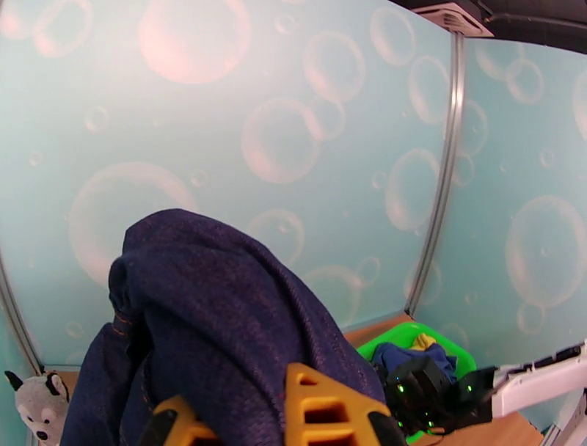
### what is distance of pixel (56, 174) to the camera
In cm, please.
46.6 cm

### Give me the range from the camera to pixel (418, 422). In cm, please.
33.8 cm

### What depth does the camera see pixel (175, 65) at? In cm, please.
49.1 cm

### In the actual world, pixel (297, 328) is how far from pixel (482, 30)? In cm, please.
386.4 cm

### Would you say pixel (482, 30) sits under 100 cm away from the camera? Yes or no?
no

### Can you see whether pixel (499, 75) or pixel (297, 328) is farther from the camera?
pixel (499, 75)

